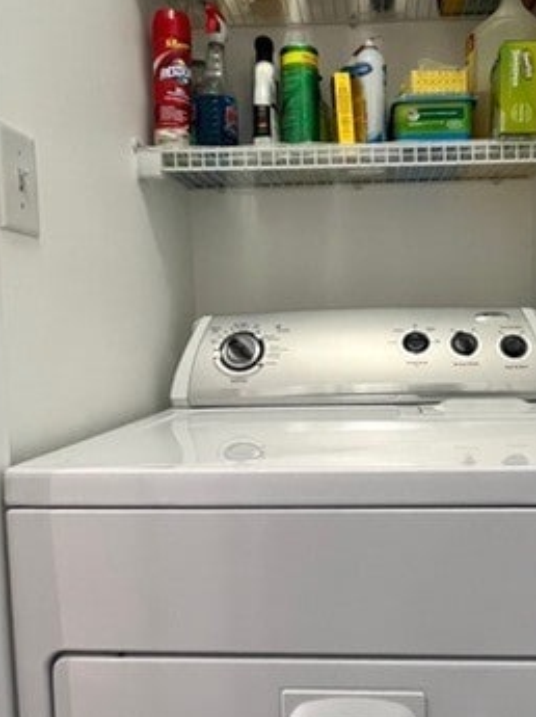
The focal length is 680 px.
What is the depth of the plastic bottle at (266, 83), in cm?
135.3
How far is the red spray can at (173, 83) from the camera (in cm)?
127.3
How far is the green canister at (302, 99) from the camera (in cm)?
133.9
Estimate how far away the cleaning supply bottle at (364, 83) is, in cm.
134.1
